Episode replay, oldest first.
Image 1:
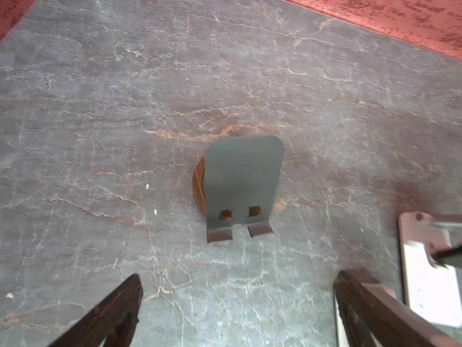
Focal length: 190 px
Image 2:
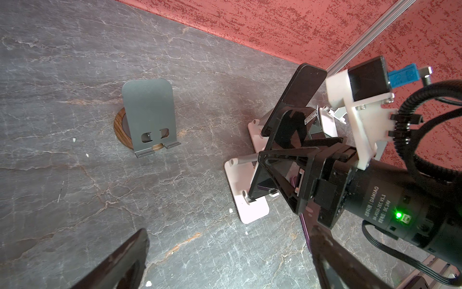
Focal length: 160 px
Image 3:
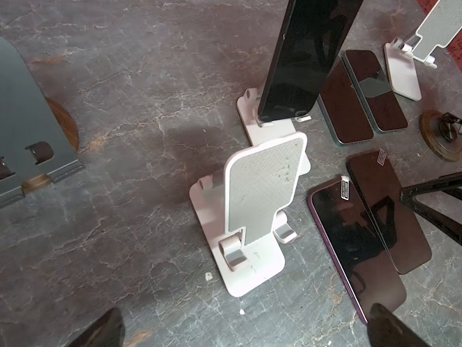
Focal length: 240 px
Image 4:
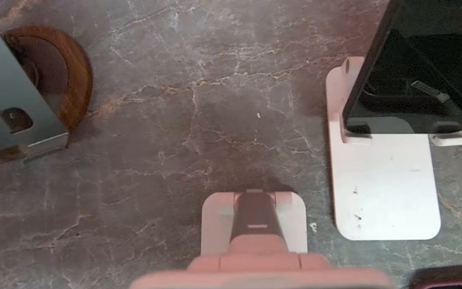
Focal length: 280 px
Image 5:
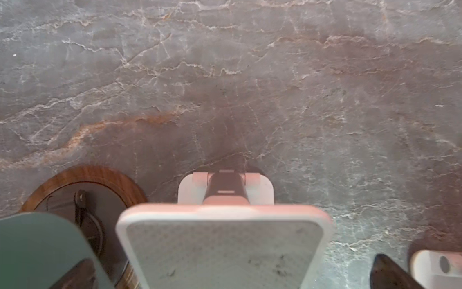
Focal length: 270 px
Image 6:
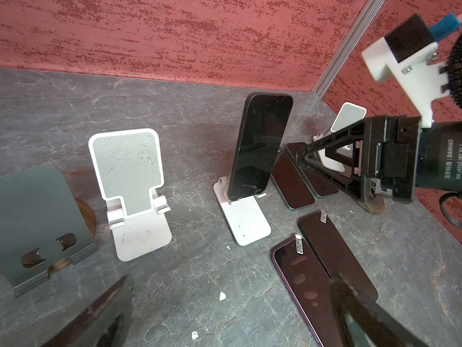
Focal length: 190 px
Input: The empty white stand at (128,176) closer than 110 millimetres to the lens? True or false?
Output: false
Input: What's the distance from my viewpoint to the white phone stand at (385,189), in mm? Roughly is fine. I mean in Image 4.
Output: 170 millimetres
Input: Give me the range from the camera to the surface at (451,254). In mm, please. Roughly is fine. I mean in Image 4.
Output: 166 millimetres
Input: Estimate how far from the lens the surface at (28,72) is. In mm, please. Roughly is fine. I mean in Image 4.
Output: 206 millimetres
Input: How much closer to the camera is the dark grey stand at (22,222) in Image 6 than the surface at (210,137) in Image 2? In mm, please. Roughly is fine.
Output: 156 millimetres
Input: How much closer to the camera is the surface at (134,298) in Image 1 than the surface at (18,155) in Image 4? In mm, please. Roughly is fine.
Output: 112 millimetres
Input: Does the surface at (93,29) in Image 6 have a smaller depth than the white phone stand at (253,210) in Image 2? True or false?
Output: false
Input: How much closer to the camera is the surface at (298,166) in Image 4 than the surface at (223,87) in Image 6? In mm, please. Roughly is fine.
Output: 379 millimetres
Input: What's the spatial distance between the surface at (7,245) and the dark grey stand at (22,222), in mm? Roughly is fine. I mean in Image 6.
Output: 21 millimetres
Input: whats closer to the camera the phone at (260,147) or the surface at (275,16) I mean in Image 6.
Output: the phone at (260,147)
